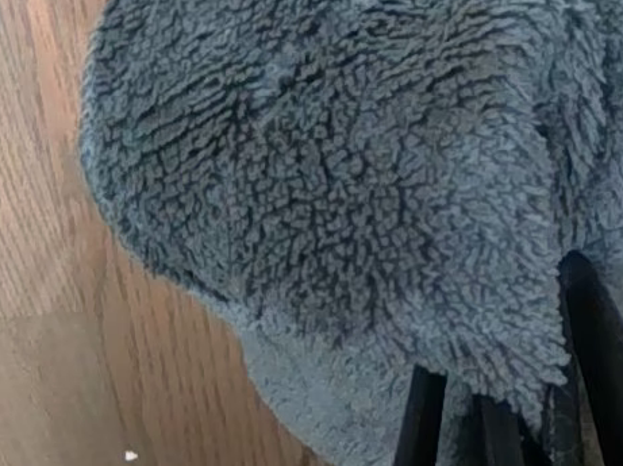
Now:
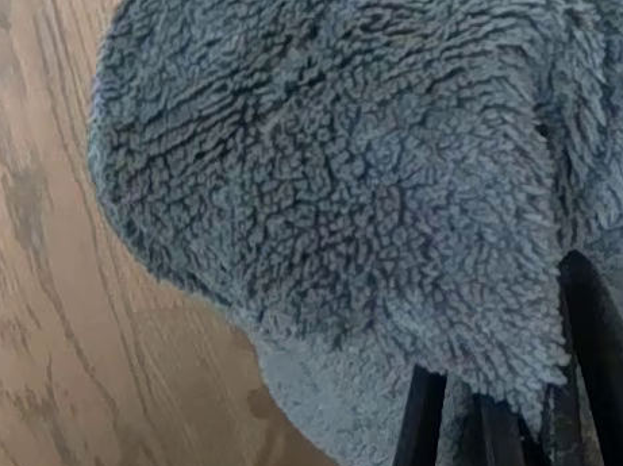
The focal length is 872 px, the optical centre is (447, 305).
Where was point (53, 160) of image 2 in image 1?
out of view
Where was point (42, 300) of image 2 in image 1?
out of view
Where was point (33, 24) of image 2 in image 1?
out of view
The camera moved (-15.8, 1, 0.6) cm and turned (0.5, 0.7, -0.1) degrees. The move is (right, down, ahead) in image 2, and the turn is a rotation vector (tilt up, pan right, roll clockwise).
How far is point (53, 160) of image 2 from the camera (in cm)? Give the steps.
In image 1: out of view, so can't triangulate
Depth: about 43.9 cm
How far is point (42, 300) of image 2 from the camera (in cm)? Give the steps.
In image 1: out of view, so can't triangulate
Depth: about 47.0 cm
